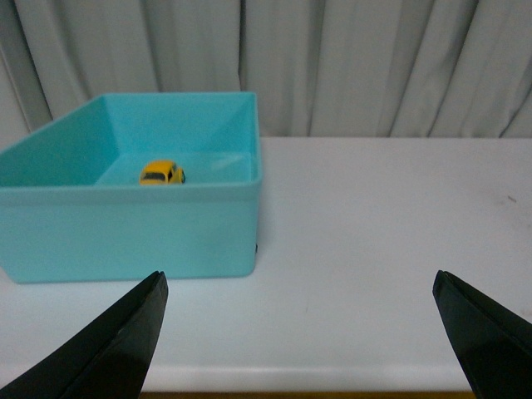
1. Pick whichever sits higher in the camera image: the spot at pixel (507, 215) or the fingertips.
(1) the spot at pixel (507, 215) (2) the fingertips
1
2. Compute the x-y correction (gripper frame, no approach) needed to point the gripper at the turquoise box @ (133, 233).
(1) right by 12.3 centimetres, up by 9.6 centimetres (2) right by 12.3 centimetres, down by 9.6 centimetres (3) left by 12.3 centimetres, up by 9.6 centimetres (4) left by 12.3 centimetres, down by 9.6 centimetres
4
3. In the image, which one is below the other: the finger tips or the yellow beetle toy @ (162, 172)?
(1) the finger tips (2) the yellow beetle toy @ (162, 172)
1
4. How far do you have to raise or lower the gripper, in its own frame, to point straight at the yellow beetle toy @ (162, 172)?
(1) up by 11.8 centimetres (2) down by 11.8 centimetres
2
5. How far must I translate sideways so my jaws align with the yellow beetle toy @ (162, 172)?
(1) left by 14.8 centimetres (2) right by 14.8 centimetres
1
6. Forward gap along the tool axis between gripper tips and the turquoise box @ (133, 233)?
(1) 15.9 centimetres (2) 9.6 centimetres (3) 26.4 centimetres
1
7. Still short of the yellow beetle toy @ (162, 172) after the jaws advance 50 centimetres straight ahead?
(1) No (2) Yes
1
